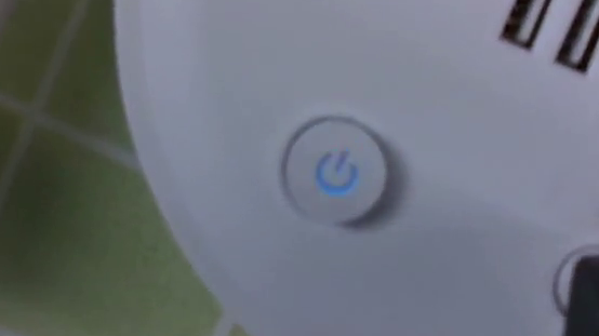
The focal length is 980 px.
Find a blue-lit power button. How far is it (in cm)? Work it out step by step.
Position in the image: (333, 160)
Endpoints: (335, 118), (335, 223)
Apparent size = 223 - 118 = 105 px
Real size: about 1.5 cm
Depth = focal length * real size / apparent size = 980 * 1.5 / 105 = 14.0 cm
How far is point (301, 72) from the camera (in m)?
0.143
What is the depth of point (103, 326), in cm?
17.8
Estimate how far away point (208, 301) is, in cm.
17.7
